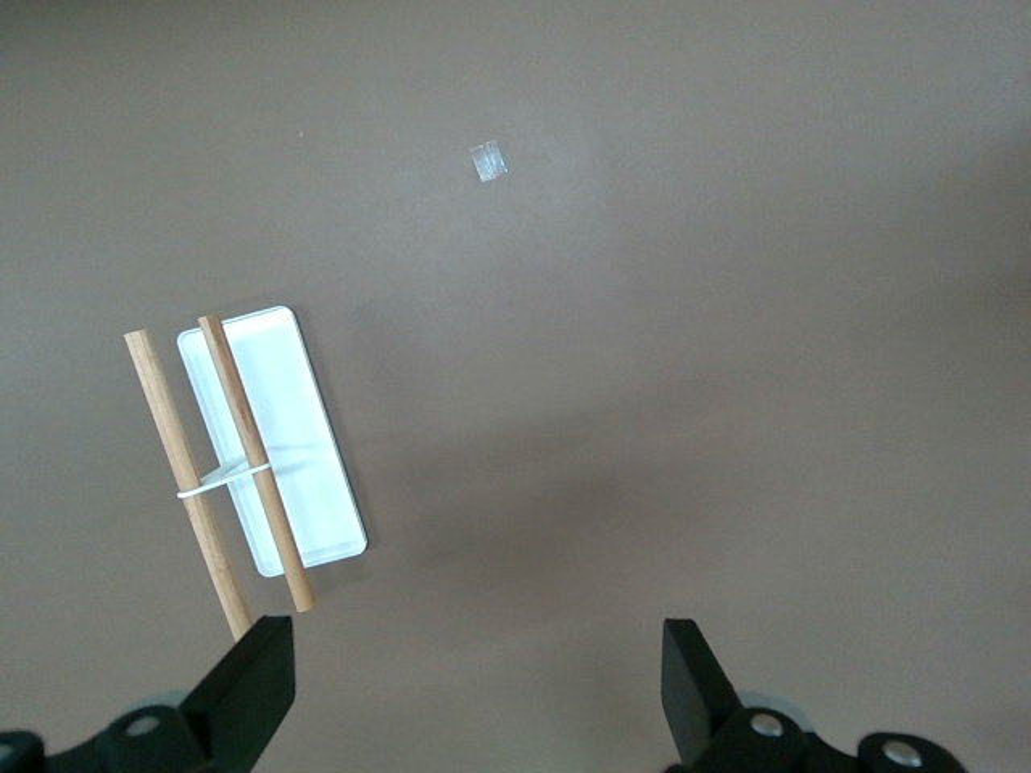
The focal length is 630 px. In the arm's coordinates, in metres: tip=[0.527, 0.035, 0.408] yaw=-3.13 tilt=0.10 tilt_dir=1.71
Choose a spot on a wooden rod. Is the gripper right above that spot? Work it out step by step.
Wooden rod: pixel (140, 347)
Where the gripper would land: (503, 377)
Gap right in the picture: about -0.248 m
Gap up in the picture: about 0.050 m
Picture right, in the arm's axes = (cos(yaw), sin(yaw)) = (cos(-3.13), sin(-3.13)) = (-1.000, -0.012)
Picture up, in the arm's axes = (-sin(yaw), cos(yaw)) = (0.012, -1.000)
Move = gap right * picture right + gap up * picture up = -0.248 * (-1.000, -0.012) + 0.050 * (0.012, -1.000) = (0.249, -0.047) m
New position = tip + move = (0.527, 0.035) + (0.249, -0.047) = (0.776, -0.012) m
Length of the move = sqrt(0.249^2 + (-0.047)^2) = 0.253 m
Lined up (within 0.02 m)? 0.253 >= 0.02, so no
